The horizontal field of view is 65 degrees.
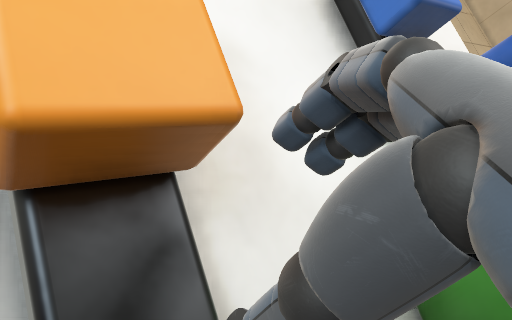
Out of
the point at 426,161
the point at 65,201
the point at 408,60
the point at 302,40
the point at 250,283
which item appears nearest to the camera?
the point at 426,161

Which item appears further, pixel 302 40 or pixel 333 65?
pixel 302 40

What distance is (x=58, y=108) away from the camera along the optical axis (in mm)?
137

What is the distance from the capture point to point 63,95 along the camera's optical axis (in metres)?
0.14

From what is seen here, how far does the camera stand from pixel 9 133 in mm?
132

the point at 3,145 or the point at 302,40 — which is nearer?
the point at 3,145

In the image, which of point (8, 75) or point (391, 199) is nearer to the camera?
point (391, 199)

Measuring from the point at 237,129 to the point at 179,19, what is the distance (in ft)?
0.41

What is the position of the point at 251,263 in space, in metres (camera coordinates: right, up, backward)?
(-0.003, -0.066, -0.259)

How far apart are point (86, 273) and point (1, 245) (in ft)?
0.16

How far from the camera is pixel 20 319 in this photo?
18.2 centimetres

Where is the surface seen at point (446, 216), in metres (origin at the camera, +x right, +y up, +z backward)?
(0.031, -0.009, -0.066)

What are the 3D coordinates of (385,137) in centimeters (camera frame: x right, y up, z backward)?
(5.1, 0.9, -15.8)

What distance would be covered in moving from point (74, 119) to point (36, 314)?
8.5cm

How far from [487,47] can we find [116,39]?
3.92 metres

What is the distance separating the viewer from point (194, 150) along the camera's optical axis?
0.20 m

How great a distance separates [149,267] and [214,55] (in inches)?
4.12

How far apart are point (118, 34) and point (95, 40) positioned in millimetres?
11

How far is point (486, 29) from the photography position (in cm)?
352.3

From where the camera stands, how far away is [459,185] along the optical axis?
65mm

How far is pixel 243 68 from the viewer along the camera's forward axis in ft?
1.11

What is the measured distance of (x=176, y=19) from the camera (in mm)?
185

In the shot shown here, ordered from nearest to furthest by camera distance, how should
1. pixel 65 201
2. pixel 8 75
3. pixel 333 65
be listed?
1. pixel 8 75
2. pixel 333 65
3. pixel 65 201
